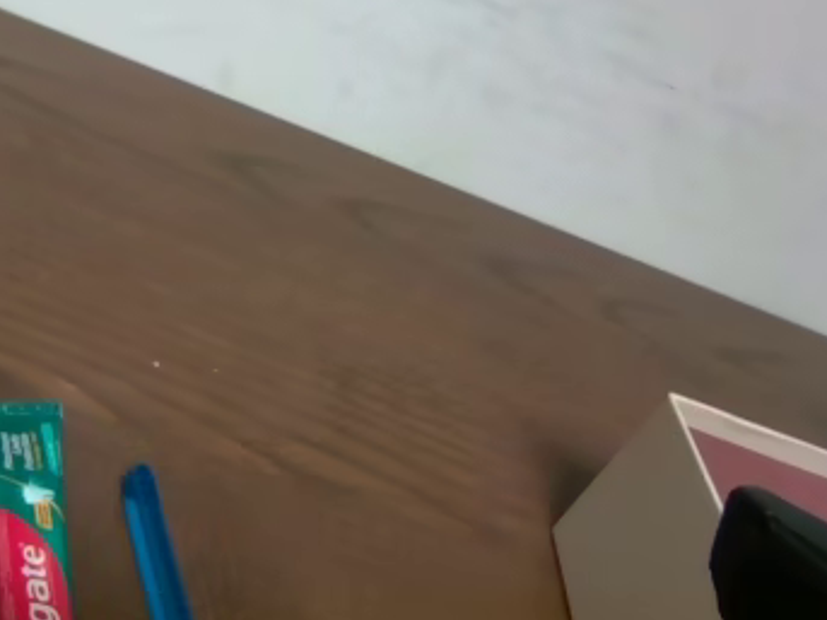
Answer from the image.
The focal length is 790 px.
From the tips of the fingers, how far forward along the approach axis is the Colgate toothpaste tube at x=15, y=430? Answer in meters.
~0.155 meters.
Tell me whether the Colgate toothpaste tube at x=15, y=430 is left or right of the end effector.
Left.
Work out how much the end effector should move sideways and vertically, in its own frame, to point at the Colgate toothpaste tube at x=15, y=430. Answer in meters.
Left 0.111 meters, down 0.109 meters.
